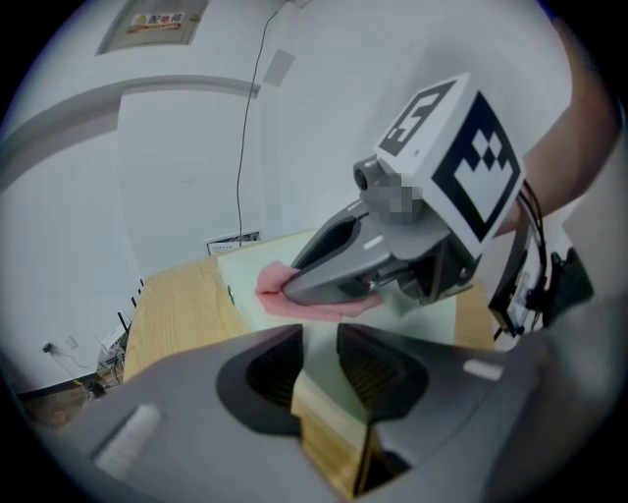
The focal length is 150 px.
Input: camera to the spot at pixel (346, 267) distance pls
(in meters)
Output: approximately 0.091 m
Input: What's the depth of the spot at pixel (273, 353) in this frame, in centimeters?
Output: approximately 6.2 cm
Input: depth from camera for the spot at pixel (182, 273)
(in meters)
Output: approximately 0.285 m
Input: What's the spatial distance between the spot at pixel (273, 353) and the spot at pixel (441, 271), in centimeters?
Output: approximately 9.5 cm
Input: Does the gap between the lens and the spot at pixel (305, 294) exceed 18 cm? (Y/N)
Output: N
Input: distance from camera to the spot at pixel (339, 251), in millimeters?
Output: approximately 105 mm
